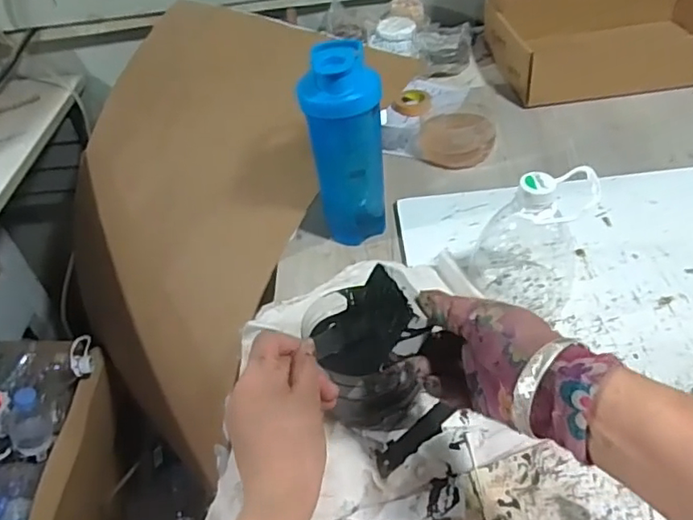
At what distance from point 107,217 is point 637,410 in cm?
92.8

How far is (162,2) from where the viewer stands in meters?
1.132

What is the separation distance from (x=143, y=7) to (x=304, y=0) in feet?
1.056

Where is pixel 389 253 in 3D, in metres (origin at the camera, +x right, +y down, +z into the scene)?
(0.052, -0.008, 0.687)

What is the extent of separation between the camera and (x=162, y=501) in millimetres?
1429

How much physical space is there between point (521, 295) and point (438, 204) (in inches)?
7.50

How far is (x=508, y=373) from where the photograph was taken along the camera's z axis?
0.336m

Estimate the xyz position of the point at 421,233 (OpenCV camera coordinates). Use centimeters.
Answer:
(9.2, -3.3, 70.4)

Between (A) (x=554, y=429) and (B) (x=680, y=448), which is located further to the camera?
(A) (x=554, y=429)

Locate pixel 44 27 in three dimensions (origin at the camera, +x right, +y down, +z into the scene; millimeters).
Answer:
(-603, -464, 1142)

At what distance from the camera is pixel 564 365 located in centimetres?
31.7

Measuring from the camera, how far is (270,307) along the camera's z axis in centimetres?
63.2

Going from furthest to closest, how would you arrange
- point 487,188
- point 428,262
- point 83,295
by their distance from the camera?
point 83,295 → point 487,188 → point 428,262

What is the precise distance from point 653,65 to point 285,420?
0.855 meters

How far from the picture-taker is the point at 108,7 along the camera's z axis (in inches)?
44.30

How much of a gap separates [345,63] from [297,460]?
14.89 inches

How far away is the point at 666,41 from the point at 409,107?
41.4 centimetres

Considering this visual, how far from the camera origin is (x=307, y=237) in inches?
28.64

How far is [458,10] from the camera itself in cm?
110.9

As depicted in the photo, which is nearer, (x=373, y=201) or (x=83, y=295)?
(x=373, y=201)

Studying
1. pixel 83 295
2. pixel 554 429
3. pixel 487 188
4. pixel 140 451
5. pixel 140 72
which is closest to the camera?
pixel 554 429

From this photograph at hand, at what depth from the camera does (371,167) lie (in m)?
0.654

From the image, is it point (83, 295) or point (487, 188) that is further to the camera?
point (83, 295)
